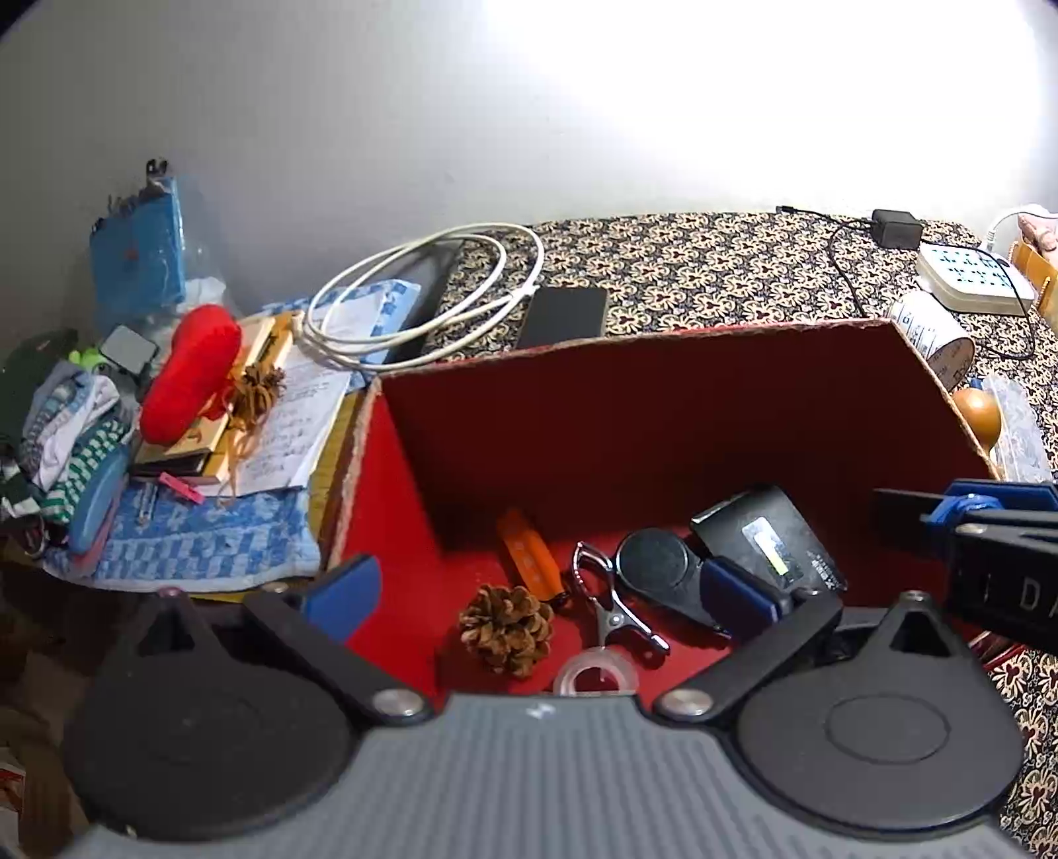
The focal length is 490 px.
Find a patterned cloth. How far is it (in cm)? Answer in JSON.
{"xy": [670, 273], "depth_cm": 46.8}
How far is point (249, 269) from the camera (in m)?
0.601
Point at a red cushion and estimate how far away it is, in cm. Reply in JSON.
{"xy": [207, 341], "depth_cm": 40.4}
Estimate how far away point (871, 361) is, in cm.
22.7
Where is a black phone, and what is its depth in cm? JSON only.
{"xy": [560, 314], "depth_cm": 42.7}
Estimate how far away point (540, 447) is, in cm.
27.1
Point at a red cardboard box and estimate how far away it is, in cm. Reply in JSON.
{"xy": [604, 439], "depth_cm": 26.8}
